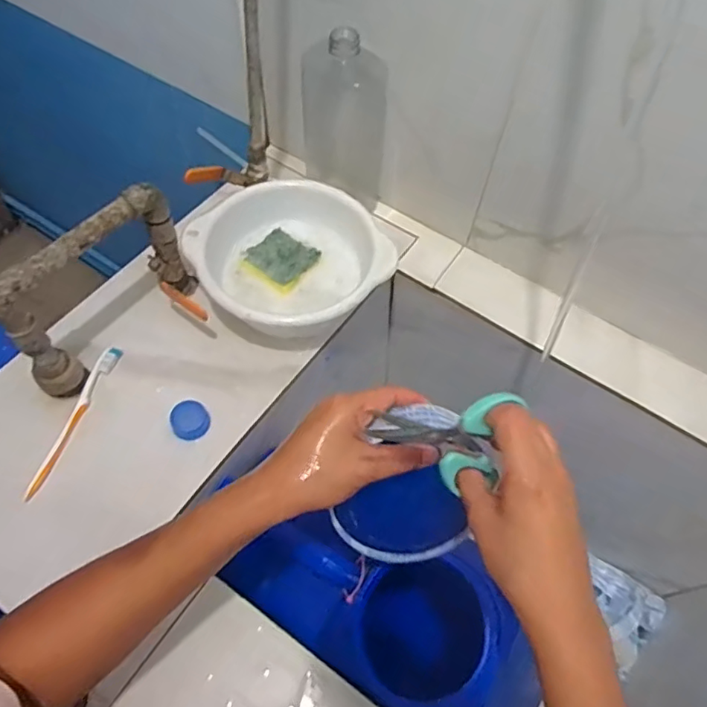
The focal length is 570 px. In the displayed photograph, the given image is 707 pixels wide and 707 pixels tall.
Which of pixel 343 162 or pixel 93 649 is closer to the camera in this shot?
pixel 93 649

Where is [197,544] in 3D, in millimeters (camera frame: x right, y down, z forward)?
(-97, 119, 355)

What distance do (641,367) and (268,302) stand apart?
1.437 feet

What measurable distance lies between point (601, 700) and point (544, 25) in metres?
0.513

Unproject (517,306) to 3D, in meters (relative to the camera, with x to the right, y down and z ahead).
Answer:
(0.200, -0.058, 0.695)

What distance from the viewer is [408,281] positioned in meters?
0.720

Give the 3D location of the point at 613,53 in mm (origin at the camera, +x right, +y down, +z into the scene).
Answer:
(222, -255, 485)

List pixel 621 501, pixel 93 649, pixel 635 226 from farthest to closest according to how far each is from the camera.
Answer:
1. pixel 621 501
2. pixel 635 226
3. pixel 93 649

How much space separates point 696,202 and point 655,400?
0.227 metres

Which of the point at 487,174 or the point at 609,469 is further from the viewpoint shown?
the point at 609,469

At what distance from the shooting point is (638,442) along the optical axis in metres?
0.878

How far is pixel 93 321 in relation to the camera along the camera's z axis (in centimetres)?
66.1

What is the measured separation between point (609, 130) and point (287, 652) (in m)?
0.553

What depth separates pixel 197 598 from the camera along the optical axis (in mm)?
512

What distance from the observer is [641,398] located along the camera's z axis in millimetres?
646

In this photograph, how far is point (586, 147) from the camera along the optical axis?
0.555m

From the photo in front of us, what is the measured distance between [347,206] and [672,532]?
677mm

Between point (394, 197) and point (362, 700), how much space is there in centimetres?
57.2

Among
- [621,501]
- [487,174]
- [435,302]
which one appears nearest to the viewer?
[487,174]

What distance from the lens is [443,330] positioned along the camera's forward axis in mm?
719

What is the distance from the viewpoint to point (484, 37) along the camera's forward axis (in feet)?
1.776

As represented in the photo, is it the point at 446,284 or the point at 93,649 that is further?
the point at 446,284

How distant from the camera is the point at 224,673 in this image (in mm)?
479
